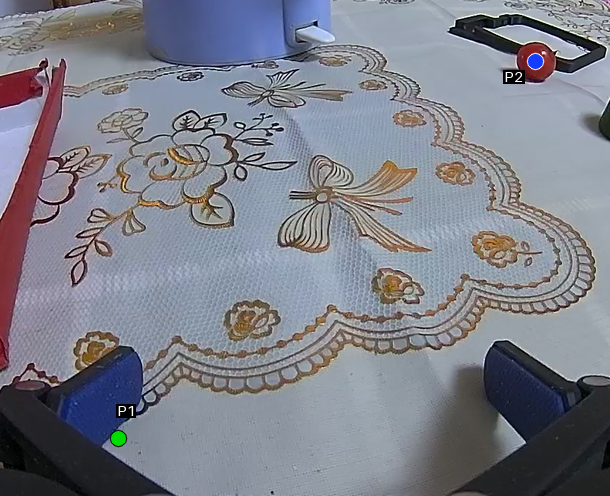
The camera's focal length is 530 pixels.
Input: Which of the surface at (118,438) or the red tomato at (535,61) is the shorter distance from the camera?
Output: surface at (118,438)
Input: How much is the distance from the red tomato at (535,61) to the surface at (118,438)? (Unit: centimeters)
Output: 32.9
